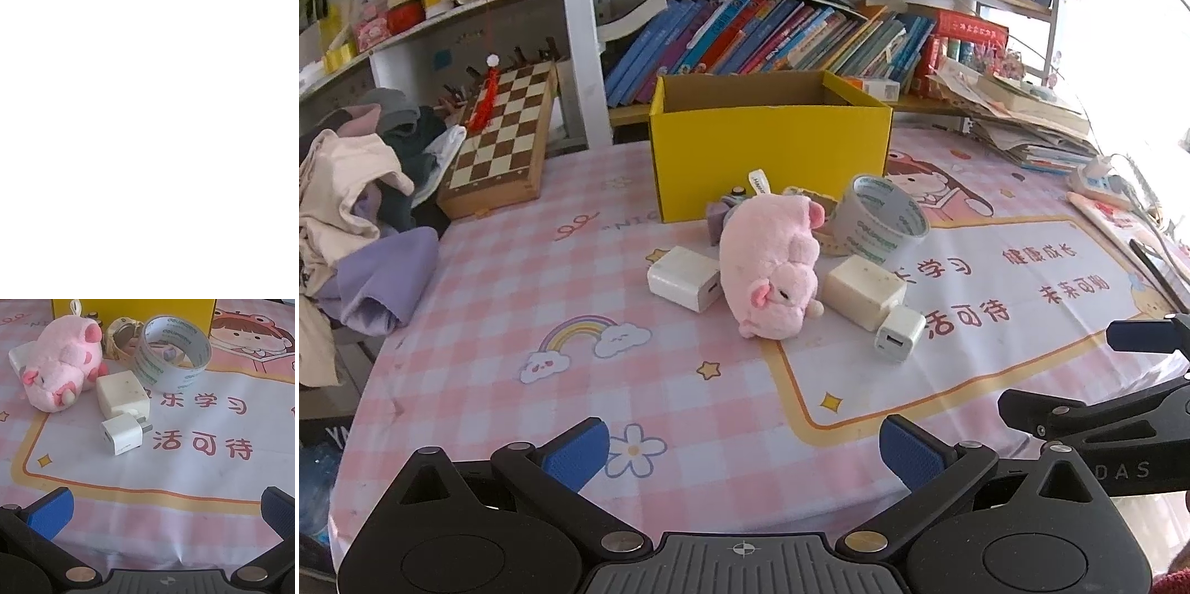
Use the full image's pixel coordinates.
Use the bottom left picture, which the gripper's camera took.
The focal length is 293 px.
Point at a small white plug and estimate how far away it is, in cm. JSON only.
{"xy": [122, 438], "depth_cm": 24.8}
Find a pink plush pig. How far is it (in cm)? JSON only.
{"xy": [62, 364], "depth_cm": 26.7}
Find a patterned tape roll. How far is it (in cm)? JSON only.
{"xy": [122, 338], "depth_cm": 36.6}
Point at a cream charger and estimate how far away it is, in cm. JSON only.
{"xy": [122, 394], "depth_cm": 27.9}
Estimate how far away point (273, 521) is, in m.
0.118
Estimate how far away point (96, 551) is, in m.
0.196
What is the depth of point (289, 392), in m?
0.356
